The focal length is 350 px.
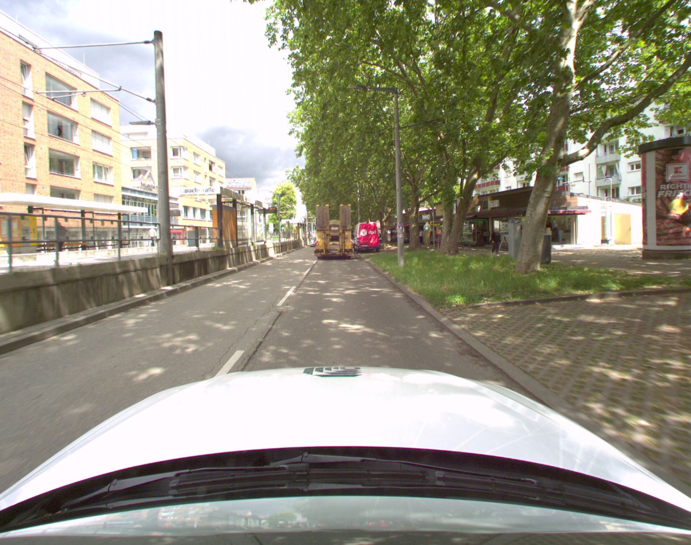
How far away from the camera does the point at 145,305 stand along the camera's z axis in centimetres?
769

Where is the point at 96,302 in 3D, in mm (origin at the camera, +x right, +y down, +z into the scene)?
(-4950, 578, 6756)

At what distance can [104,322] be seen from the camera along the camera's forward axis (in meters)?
6.24

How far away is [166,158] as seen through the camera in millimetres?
9509

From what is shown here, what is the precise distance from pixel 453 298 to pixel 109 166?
35.1 m

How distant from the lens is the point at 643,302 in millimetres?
6652

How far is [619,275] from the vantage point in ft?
30.0

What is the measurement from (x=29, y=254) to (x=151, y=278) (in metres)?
12.6

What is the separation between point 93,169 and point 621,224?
41.0m

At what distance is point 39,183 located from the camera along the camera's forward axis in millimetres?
23192

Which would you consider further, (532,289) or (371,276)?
(371,276)

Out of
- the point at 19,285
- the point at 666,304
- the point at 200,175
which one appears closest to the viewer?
the point at 19,285

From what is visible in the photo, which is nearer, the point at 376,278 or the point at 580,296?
the point at 580,296

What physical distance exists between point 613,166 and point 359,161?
40950 mm

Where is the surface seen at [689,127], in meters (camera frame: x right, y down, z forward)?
(13.67, -5.76, 14.20)

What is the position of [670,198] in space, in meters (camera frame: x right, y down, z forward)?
(11.31, -2.60, 12.64)

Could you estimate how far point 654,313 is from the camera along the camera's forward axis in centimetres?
592

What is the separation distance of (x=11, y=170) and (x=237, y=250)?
706 inches

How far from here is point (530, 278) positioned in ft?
26.2

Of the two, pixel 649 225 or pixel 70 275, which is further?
pixel 649 225

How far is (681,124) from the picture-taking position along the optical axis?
50.1 feet

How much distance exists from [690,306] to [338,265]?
1364 cm

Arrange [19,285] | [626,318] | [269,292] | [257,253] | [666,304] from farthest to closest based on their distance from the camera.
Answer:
[257,253], [269,292], [666,304], [626,318], [19,285]
